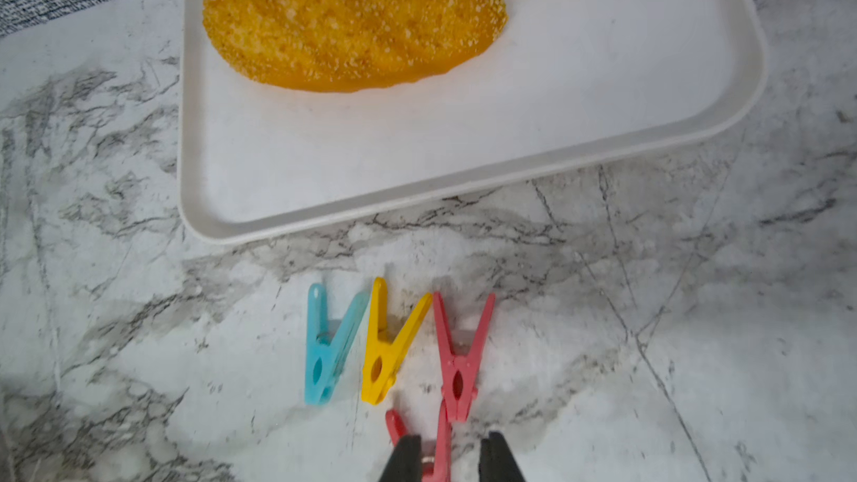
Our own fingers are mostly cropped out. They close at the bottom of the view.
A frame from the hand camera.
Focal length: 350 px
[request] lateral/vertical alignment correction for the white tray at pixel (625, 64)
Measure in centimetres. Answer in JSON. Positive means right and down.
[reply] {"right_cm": 8.7, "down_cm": -9.0}
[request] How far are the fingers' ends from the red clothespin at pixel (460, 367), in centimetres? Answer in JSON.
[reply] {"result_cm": 6.4}
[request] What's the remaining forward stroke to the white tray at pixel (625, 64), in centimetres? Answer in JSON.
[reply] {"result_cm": 13.7}
